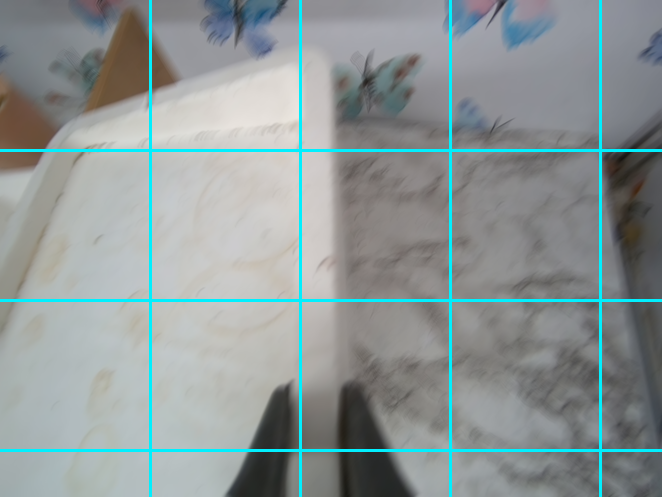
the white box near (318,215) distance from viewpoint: 0.101 m
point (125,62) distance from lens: 0.228 m
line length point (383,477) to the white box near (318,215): 0.072 m
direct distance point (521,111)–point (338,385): 0.480 m
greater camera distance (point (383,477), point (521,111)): Point (521,111)
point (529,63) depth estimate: 0.362 m
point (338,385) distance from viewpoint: 0.080 m
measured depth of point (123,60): 0.226 m
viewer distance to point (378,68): 0.404 m
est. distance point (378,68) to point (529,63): 0.182 m
